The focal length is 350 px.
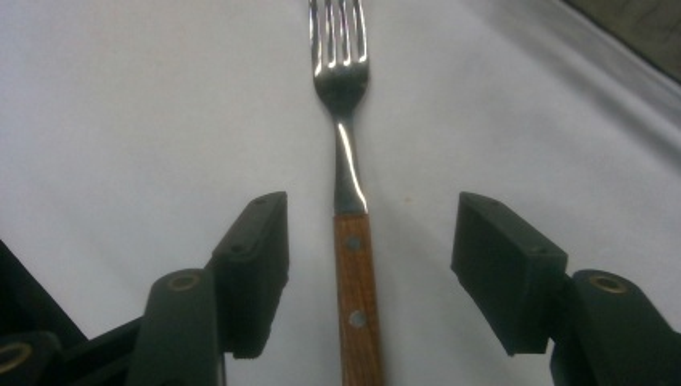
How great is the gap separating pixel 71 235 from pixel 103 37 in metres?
0.095

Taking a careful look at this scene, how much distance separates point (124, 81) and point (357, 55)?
0.109 meters

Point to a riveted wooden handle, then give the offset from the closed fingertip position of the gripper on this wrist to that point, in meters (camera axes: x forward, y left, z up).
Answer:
(357,282), offset (0.017, 0.002, -0.026)

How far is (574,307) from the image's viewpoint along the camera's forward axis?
2.47 inches

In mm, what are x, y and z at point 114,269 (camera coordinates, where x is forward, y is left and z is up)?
(152, 98, -33)

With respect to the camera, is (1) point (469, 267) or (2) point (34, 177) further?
(2) point (34, 177)

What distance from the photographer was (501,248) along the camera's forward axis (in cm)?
7.8

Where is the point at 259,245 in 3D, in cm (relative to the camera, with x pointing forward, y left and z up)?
(7.3, 1.7, -1.1)

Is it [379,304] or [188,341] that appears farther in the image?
[379,304]

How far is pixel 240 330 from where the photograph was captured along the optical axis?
0.232 feet

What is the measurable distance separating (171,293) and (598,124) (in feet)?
0.520

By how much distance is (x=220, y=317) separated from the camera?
2.63 inches

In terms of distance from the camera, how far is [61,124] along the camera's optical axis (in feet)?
0.534

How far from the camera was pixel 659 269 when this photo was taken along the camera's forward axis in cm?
12.9

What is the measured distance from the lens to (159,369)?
0.046 m

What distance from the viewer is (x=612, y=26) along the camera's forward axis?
0.440ft

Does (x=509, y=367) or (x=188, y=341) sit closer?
(x=188, y=341)

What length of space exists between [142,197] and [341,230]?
0.301 ft
